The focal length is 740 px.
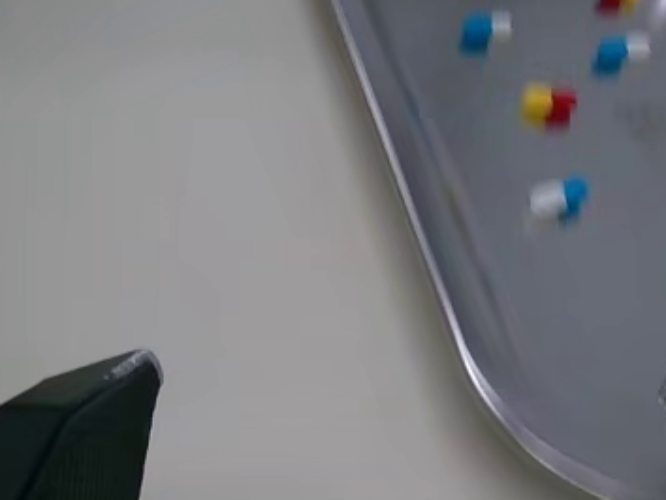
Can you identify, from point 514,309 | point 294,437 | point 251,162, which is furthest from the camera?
point 251,162

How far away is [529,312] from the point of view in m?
0.198

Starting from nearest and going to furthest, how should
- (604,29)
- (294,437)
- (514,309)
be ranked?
(294,437), (514,309), (604,29)

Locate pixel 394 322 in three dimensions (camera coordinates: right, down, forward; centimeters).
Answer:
(1.6, 1.9, 19.4)

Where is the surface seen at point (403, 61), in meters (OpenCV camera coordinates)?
(0.026, -0.069, 0.280)

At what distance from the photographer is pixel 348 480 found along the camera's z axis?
160mm

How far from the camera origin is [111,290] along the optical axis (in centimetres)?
19.5

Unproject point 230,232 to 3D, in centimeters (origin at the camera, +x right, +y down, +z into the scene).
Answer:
(-2.9, -0.5, 21.3)

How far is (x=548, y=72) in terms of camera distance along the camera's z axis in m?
0.284

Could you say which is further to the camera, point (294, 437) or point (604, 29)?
point (604, 29)

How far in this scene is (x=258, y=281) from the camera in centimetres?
20.1

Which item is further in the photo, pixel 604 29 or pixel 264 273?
pixel 604 29

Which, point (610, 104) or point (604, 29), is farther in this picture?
point (604, 29)

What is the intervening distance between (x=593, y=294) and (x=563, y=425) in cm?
7.0

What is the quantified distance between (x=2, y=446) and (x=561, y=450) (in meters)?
0.106

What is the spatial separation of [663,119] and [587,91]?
29mm

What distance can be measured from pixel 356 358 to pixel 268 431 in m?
0.031

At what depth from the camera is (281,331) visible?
189 mm

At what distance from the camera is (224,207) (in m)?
0.221

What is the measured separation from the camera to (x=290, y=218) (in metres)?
0.219

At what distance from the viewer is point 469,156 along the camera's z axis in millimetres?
244

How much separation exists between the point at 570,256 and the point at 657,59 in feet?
0.425

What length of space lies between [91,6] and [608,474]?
0.828ft
